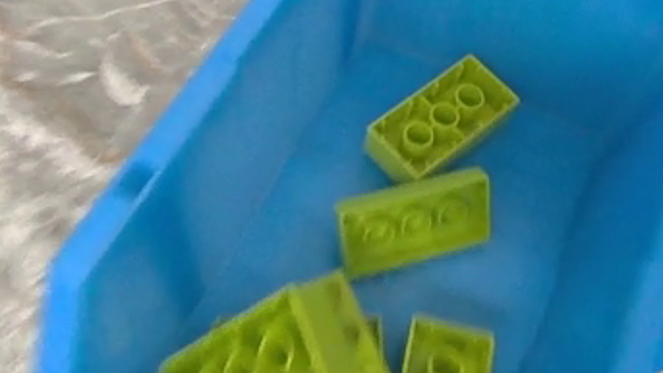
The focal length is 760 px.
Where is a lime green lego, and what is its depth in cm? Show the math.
Location: (439, 122)
Edge pixels: (378, 166), (500, 79)
Size in the image = sqrt((500 - 378)^2 + (166 - 79)^2) = 150 px
Actual size ≈ 6.9 cm
Distance from the camera = focal length * actual size / size in the image = 760 * 6.9 / 150 = 35.0 cm
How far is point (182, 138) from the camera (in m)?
0.214
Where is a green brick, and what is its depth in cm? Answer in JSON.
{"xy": [447, 364], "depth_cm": 27.9}
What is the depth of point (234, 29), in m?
0.235
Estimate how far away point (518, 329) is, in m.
0.308
